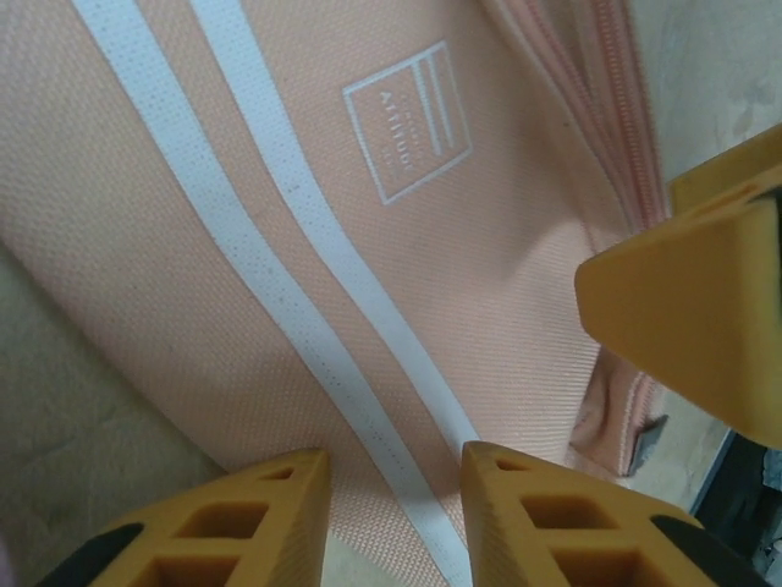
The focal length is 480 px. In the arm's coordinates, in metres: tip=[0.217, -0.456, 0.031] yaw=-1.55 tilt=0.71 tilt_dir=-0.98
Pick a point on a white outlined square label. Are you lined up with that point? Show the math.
White outlined square label: at (406, 122)
Where the gripper would land if it went straight down: (370, 454)
Gap right in the picture ≈ 0.007 m
Gap up in the picture ≈ 0.068 m
Picture right, in the arm's axes = (cos(yaw), sin(yaw)) = (cos(-1.55), sin(-1.55)) = (0.021, -1.000)
Picture up, in the arm's axes = (-sin(yaw), cos(yaw)) = (1.000, 0.021)
Move = gap right × picture right + gap up × picture up = 0.007 × (0.021, -1.000) + 0.068 × (1.000, 0.021) = (0.068, -0.006) m
Goal = tip + move = (0.217, -0.456) + (0.068, -0.006) = (0.285, -0.462) m
Distance to move = √(0.068² + (-0.006)²) = 0.068 m
Lined up (within 0.02 m)? 0.068 ≥ 0.02, so no
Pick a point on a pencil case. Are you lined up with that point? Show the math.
Pencil case: at (220, 220)
Where the gripper would land if it went straight down: (370, 454)
Gap right in the picture ≈ -0.029 m
Gap up in the picture ≈ 0.048 m
Picture right, in the arm's axes = (cos(yaw), sin(yaw)) = (cos(-1.55), sin(-1.55)) = (0.021, -1.000)
Picture up, in the arm's axes = (-sin(yaw), cos(yaw)) = (1.000, 0.021)
Move = gap right × picture right + gap up × picture up = -0.029 × (0.021, -1.000) + 0.048 × (1.000, 0.021) = (0.047, 0.030) m
Goal = tip + move = (0.217, -0.456) + (0.047, 0.030) = (0.264, -0.426) m
Distance to move = √(0.047² + 0.030²) = 0.056 m
Lined up (within 0.02 m)? 0.056 ≥ 0.02, so no
